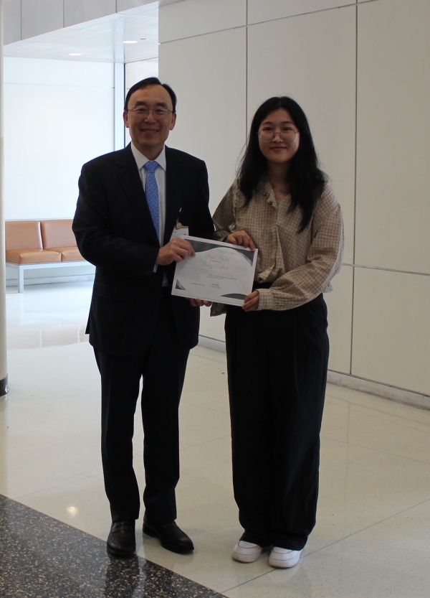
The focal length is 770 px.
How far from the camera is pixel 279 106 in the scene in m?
2.93

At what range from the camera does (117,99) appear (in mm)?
11867

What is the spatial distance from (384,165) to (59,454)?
3013 mm

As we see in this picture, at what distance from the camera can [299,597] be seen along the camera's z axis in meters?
2.89

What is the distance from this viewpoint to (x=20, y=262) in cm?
1042

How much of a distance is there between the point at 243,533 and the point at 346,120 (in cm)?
350

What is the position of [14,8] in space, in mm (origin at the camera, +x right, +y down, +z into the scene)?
(-2644, -3822, 10102)

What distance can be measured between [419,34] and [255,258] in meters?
3.03

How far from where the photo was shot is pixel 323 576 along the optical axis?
10.0ft

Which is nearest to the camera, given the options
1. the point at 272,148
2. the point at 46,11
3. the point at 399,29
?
the point at 272,148

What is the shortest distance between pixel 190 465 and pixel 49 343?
3469 mm

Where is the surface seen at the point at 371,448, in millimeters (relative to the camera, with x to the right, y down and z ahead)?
(939, 893, 4586)

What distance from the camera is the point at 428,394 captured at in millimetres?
5395

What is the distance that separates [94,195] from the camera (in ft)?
9.90

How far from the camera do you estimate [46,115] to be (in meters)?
11.3

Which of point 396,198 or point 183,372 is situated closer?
point 183,372

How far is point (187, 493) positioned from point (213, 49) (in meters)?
4.40

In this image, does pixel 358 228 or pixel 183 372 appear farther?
pixel 358 228

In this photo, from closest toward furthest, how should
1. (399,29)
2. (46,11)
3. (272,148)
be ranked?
(272,148) < (399,29) < (46,11)

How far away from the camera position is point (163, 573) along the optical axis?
3027mm

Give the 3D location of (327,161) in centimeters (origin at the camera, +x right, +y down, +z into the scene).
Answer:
(87, -107, 593)

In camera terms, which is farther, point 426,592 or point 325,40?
point 325,40

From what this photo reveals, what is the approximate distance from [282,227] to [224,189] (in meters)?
4.05
